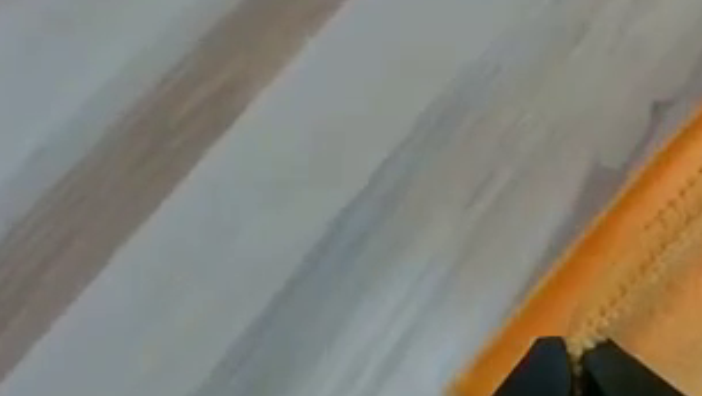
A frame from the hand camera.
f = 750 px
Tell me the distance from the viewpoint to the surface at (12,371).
21.5 centimeters
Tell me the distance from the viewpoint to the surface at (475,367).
18.4 centimeters
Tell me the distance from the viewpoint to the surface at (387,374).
19.0 centimeters
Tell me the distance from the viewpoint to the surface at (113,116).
24.3 centimeters
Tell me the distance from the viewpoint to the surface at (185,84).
24.2 centimeters
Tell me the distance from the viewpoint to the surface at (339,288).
20.3 centimeters
